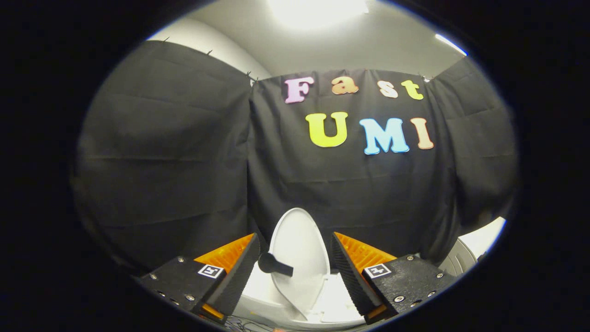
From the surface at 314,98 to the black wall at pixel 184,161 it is 113.1 centimetres.
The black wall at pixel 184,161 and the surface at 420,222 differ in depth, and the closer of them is the black wall at pixel 184,161.
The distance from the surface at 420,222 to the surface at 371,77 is 156.3 centimetres.
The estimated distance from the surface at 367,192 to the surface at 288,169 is 59.6 centimetres.
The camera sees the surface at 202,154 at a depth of 72.8 centimetres.
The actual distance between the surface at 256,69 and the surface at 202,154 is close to 255.4 centimetres.
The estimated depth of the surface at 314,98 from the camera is 117.5 centimetres.
